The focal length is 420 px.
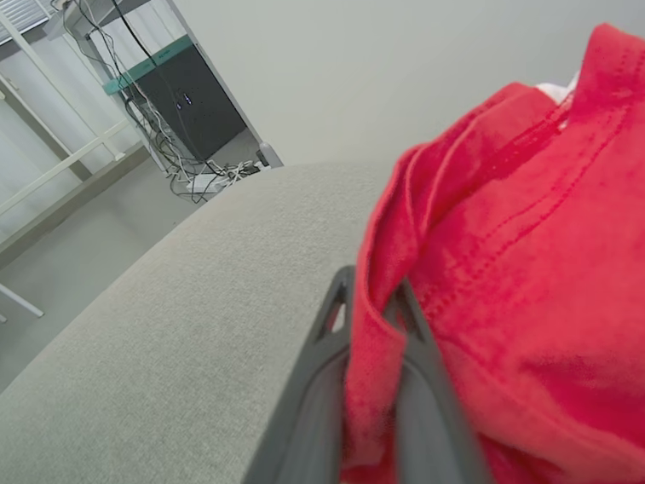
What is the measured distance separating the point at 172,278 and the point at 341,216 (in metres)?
0.193

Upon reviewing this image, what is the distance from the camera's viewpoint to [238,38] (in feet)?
3.000

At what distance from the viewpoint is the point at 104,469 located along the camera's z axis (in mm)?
276

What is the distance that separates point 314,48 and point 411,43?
214 millimetres

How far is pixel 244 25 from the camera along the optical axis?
873 millimetres

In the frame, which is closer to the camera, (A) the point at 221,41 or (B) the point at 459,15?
(B) the point at 459,15

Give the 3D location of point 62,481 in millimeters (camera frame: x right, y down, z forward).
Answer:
(-175, 162, 293)

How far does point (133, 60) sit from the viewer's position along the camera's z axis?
1.961 metres

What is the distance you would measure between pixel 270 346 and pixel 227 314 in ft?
0.232

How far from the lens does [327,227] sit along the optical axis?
1.235 feet

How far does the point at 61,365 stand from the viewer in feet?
1.375

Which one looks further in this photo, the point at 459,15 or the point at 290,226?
the point at 459,15

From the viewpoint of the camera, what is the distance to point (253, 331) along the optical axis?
30.2cm

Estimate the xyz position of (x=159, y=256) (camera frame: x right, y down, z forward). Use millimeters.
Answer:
(-193, 17, 527)

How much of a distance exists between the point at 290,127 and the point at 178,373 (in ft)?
2.653

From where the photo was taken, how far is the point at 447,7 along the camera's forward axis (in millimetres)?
570

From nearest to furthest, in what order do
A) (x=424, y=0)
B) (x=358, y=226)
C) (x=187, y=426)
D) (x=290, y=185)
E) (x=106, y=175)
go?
1. (x=187, y=426)
2. (x=358, y=226)
3. (x=290, y=185)
4. (x=424, y=0)
5. (x=106, y=175)

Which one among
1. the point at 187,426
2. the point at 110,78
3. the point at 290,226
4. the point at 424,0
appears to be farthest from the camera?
the point at 110,78

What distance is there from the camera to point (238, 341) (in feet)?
0.993

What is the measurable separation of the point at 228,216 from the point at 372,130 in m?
0.432

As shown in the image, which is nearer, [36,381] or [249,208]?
[36,381]

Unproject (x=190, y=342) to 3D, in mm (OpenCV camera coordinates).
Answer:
(-101, 77, 334)

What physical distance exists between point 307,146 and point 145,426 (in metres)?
0.833
